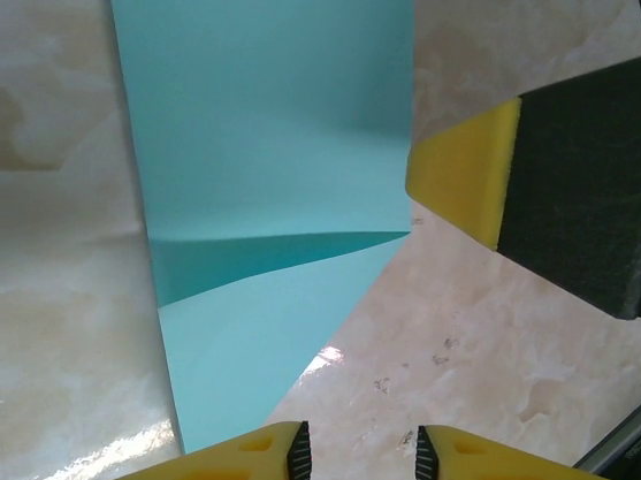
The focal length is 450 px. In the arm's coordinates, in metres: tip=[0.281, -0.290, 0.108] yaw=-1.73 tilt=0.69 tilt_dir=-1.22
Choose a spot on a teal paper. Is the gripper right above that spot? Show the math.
Teal paper: pixel (269, 106)
Where the gripper would land: (217, 341)
Offset right in the picture ≈ 0.022 m
Offset up in the picture ≈ 0.088 m
Picture right, in the arm's axes = (cos(yaw), sin(yaw)) = (cos(-1.73), sin(-1.73)) = (-0.159, -0.987)
Picture up, in the arm's axes = (-sin(yaw), cos(yaw)) = (0.987, -0.159)
Move = offset right × picture right + offset up × picture up = 0.022 × (-0.159, -0.987) + 0.088 × (0.987, -0.159) = (0.083, -0.036) m
New position = tip + move = (0.281, -0.290) + (0.083, -0.036) = (0.364, -0.326) m
Distance to move = √(0.083² + (-0.036)²) = 0.090 m
Lined up (within 0.02 m)? 0.090 ≥ 0.02, so no
